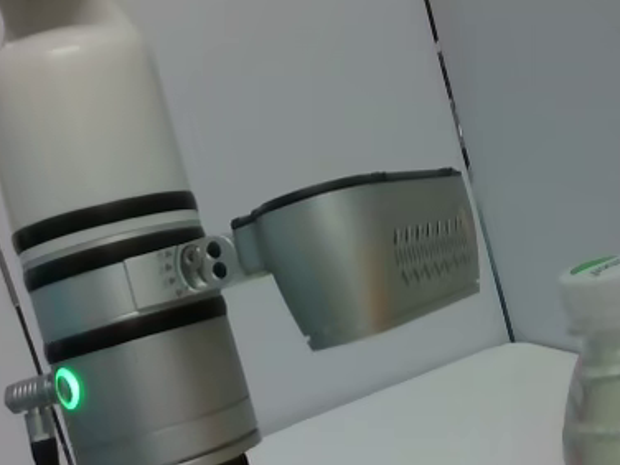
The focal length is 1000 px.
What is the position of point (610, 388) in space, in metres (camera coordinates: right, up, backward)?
(0.096, -0.050, -0.313)

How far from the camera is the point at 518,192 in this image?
83.8 cm

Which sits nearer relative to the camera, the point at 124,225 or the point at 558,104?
the point at 124,225

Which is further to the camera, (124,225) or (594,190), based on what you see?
(594,190)

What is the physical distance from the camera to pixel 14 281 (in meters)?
0.791

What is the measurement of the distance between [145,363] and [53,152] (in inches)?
2.78

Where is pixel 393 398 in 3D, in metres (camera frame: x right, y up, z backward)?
(0.071, -0.141, -0.843)

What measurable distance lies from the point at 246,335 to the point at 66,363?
1.766 feet

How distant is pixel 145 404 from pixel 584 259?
1.789 ft

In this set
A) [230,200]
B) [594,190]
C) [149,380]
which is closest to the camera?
[149,380]

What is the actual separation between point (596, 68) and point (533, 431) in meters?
0.257

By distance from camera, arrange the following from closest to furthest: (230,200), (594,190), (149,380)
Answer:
(149,380), (594,190), (230,200)

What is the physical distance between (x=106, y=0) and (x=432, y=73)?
58.6cm

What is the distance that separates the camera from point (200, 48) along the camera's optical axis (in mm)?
825

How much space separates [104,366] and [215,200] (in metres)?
0.533

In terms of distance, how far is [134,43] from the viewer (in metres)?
0.329

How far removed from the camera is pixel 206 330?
0.315m

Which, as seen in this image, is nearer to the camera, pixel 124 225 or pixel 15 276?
pixel 124 225

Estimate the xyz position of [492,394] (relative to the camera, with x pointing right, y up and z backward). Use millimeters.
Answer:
(144, -129, -781)

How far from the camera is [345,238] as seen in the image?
0.308 meters

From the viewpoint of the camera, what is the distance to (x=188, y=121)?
2.708 ft

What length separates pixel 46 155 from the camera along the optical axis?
12.29 inches

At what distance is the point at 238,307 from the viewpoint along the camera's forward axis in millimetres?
845
